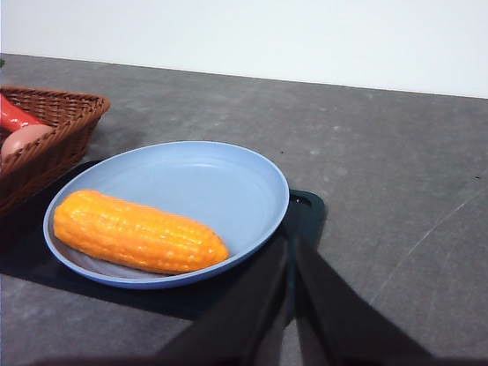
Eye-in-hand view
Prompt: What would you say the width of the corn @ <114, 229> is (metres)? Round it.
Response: 0.04 m

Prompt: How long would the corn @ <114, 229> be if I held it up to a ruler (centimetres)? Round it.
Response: 13 cm

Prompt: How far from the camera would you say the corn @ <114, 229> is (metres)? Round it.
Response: 0.28 m

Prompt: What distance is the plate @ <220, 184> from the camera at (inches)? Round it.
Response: 16 in

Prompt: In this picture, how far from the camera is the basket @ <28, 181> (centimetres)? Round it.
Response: 37 cm

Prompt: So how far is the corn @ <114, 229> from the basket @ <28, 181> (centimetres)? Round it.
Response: 14 cm

